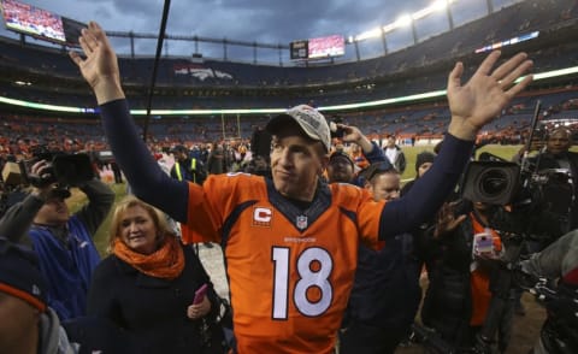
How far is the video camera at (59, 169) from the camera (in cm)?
165.9
